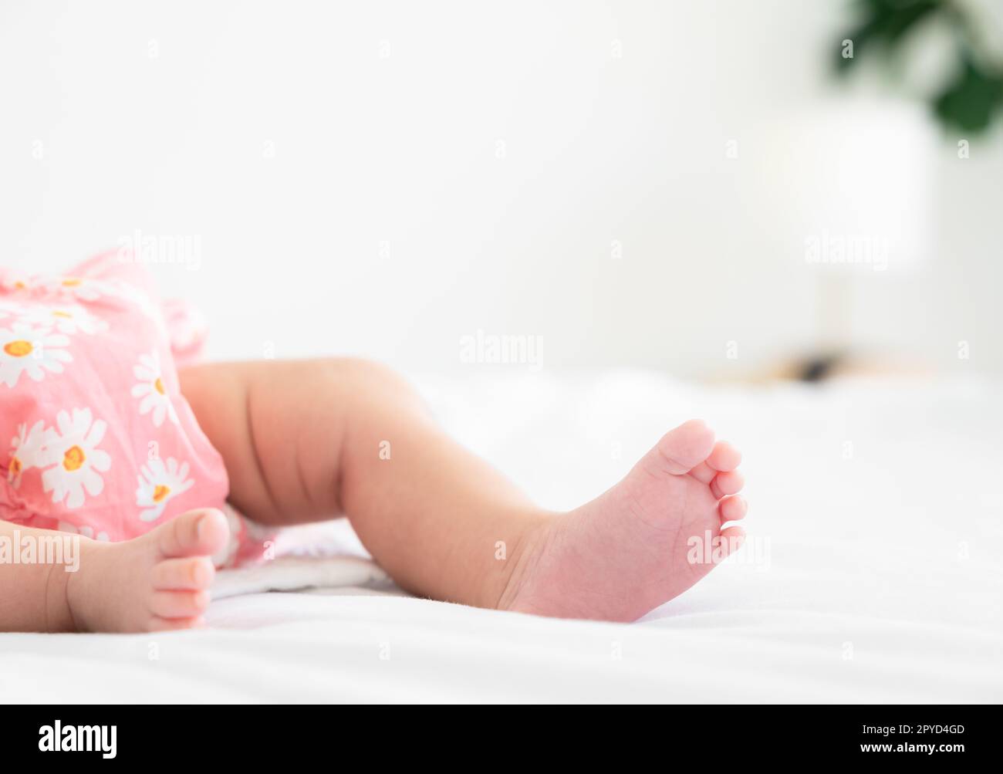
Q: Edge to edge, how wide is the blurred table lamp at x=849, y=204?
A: about 25.5 cm
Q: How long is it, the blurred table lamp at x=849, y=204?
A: about 40.0 cm
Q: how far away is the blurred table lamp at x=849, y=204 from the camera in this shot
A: about 223.4 cm
